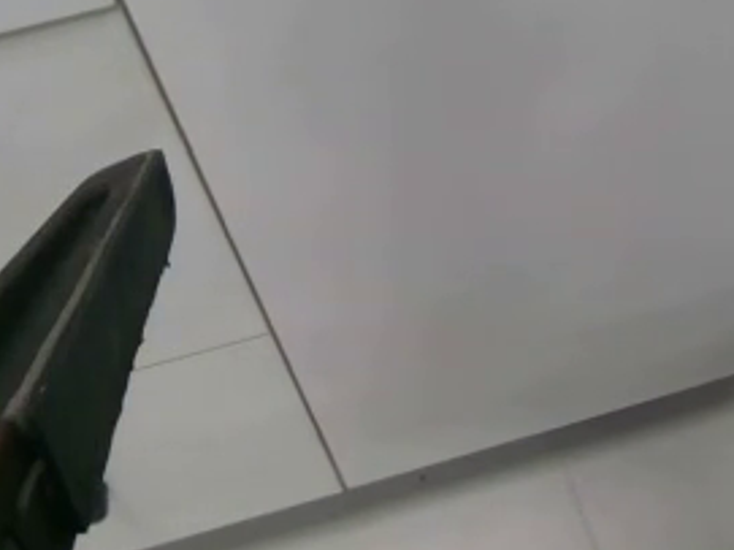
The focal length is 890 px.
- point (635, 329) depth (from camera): 59 centimetres.
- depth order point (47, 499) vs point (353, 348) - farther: Point (353, 348).
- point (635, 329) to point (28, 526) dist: 55 centimetres.
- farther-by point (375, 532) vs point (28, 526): 68 centimetres.
